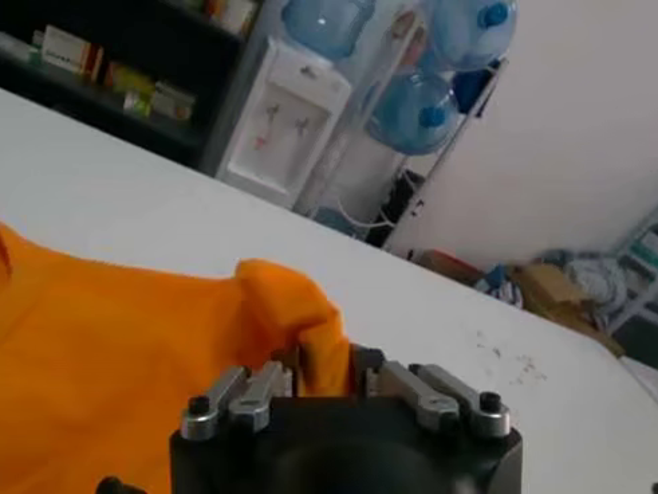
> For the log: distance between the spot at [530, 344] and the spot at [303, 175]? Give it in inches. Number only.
41.1
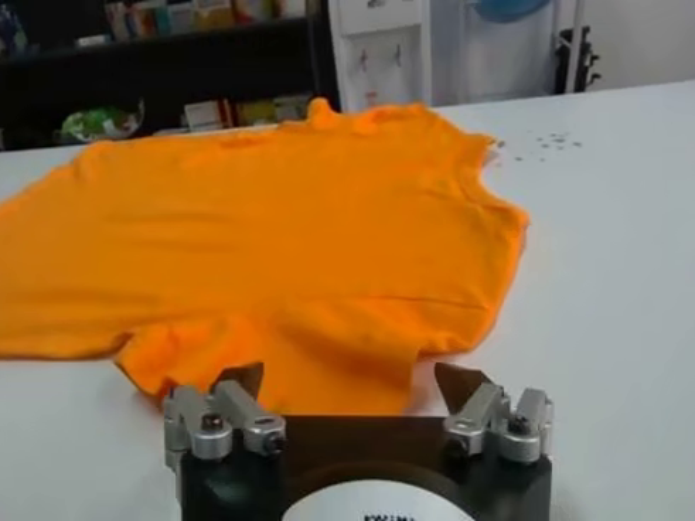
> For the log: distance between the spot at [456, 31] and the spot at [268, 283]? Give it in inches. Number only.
65.2
